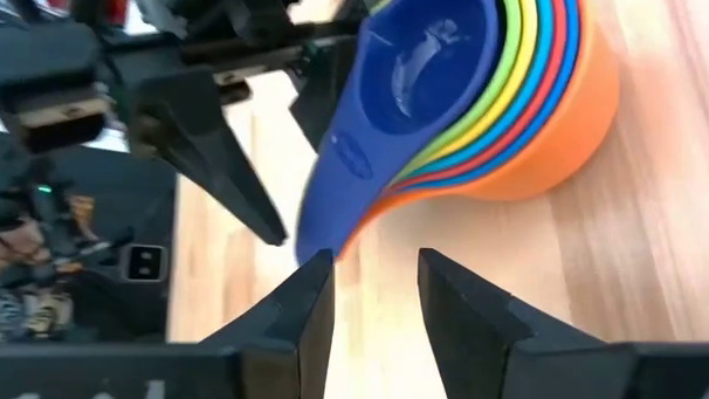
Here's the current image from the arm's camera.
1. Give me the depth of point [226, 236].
roughly 0.363 metres
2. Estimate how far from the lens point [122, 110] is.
roughly 0.130 metres
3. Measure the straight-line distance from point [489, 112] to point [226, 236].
roughly 0.310 metres
